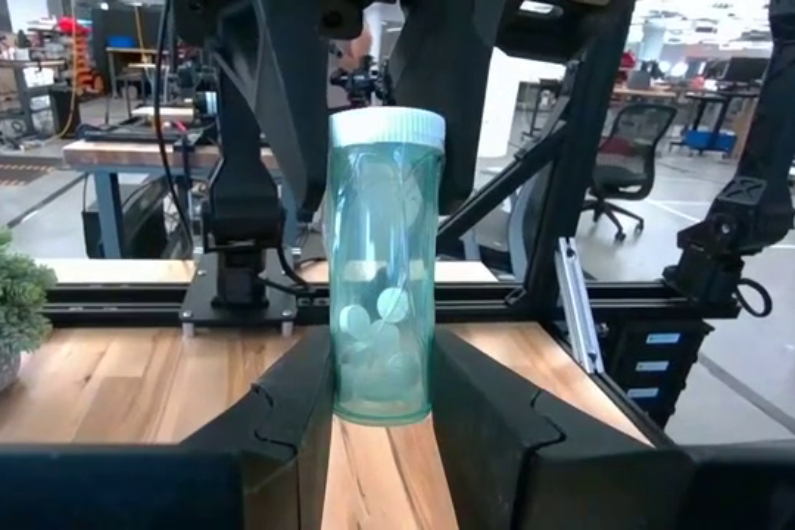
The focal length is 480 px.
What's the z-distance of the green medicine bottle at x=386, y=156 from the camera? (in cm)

9.5 cm.

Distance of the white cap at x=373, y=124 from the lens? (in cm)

9.4 cm.

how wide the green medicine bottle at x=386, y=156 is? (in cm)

2.2 cm.

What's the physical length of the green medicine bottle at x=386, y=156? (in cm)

6.4 cm.

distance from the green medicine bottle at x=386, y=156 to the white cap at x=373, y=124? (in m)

0.007 m.

